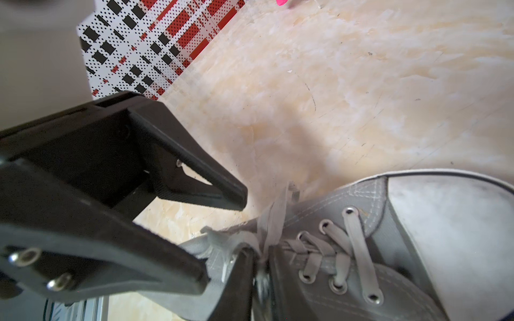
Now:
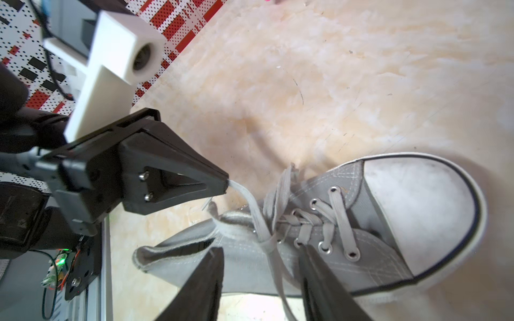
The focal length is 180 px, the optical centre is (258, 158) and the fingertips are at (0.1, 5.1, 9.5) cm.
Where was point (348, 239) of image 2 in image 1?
[368, 277]
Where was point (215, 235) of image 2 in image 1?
[208, 255]
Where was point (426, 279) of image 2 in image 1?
out of view
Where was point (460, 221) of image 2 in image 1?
out of view
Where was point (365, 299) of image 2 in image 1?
out of view
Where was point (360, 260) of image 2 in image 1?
[383, 307]
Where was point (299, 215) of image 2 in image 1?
[306, 240]
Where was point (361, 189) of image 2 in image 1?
[385, 213]
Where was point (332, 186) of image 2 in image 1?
[348, 207]
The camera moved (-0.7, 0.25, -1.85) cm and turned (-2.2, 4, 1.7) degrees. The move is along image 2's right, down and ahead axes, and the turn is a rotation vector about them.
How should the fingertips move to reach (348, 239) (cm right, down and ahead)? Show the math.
Same point in image 1: (368, 277)
Lens distortion: small
With the camera's turn undone = (368, 277) rotated by (2.2, -4, -1.7) degrees = (352, 260)
Shift in y = 260 − 239 = 21 px
Pixels from centre = 260 − 158 = 102 px
Depth = (focal length × move down − pixels from centre × move ahead) / shift = (180 × 0.25 − 102 × (-1.85)) / 21 = (45 − (-188.7)) / 21 = 233.7 / 21 = 11.1 cm
Right of the camera ≈ 5.6 cm
Down from the camera ≈ 4.7 cm
From the fingertips = (right, down, depth) − fingertips = (5.6, 4.7, 11.1) − (0.1, 5.1, 9.5) = (5.5, -0.4, 1.6) cm
Between the fingers? no
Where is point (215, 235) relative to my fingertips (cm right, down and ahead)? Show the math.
Same point in image 1: (208, 255)
Lens distortion: small
With the camera's turn undone = (208, 255) rotated by (2.2, -4, -1.7) degrees = (198, 250)
Shift in x = 198 − 215 = -17 px
Pixels from centre = 198 − 258 = -60 px
Depth = (focal length × move right − pixels from centre × move ahead) / shift = (180 × (-0.7) − (-60) × (-1.85)) / (-17) = (-126 − 111) / (-17) = -237 / (-17) = 13.9 cm
Right of the camera ≈ -3.3 cm
Down from the camera ≈ 5.6 cm
From the fingertips = (right, down, depth) − fingertips = (-3.3, 5.6, 13.9) − (0.1, 5.1, 9.5) = (-3.4, 0.5, 4.4) cm
Between the fingers? no
